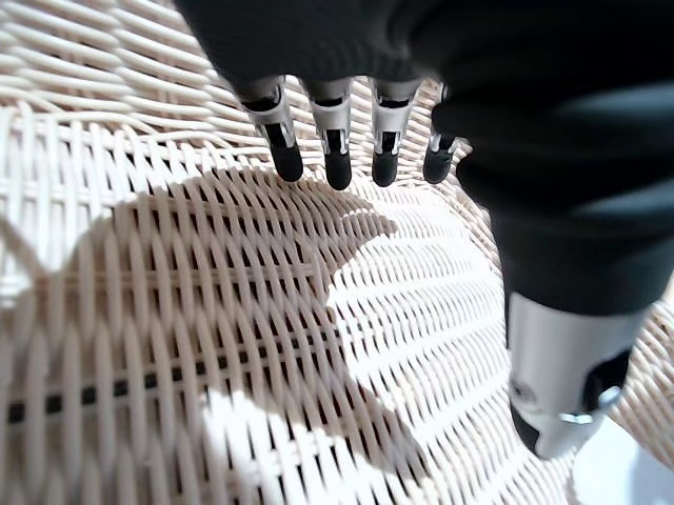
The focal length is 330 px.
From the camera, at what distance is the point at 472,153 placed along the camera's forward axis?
0.200ft

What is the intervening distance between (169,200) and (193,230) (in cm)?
1.5

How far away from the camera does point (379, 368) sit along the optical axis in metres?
0.133

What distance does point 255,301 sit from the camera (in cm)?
11.8

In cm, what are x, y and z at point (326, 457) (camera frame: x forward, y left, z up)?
(10.3, 0.6, -5.8)

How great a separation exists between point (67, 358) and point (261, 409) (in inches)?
2.01

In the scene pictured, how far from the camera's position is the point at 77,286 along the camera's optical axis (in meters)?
0.090

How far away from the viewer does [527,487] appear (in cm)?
14.3

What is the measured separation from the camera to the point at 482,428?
147 mm

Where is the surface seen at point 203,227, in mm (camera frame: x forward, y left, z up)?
(122, 52, 16)

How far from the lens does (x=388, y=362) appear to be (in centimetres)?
13.8

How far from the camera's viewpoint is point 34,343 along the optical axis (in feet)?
0.256

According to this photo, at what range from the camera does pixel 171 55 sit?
0.122 metres

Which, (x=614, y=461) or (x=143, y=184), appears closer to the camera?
(x=143, y=184)

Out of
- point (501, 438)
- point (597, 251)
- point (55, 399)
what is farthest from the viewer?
point (501, 438)

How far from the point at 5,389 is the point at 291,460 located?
70 millimetres

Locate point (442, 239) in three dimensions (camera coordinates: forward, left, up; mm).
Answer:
(220, -66, 21)

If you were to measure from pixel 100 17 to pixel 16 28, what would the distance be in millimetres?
24

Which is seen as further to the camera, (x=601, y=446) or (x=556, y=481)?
(x=601, y=446)

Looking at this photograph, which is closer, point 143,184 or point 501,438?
point 143,184

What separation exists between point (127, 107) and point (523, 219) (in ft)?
0.465

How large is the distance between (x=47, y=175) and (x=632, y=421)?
0.988ft

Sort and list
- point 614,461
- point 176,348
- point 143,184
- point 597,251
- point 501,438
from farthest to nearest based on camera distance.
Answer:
1. point 614,461
2. point 501,438
3. point 143,184
4. point 176,348
5. point 597,251
